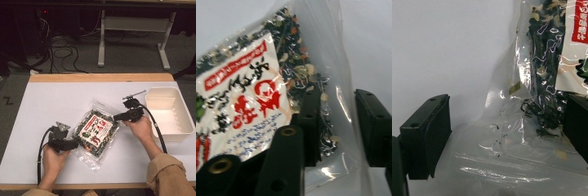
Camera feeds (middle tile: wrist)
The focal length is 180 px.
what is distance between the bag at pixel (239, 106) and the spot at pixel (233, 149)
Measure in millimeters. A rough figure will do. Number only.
34
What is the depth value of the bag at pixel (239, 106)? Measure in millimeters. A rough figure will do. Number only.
157
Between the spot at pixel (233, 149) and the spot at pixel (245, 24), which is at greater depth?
spot at pixel (245, 24)
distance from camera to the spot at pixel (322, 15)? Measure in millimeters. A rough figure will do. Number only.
169
